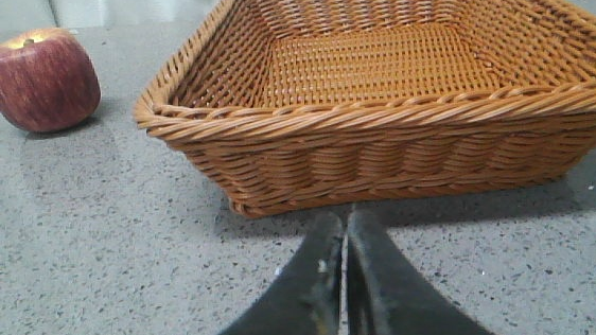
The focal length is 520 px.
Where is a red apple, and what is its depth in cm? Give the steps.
Location: (46, 81)
Edge pixels: (50, 28), (50, 131)
Span in pixels = 131 - 28 = 103 px
Physical span ≈ 7.4 cm
Distance = focal length * physical span / span in pixels = 520 * 7.4 / 103 = 37.4 cm
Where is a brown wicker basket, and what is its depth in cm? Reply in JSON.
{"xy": [403, 137], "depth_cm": 22.2}
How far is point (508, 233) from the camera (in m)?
0.237
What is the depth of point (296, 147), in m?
0.221
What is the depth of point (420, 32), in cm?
48.1
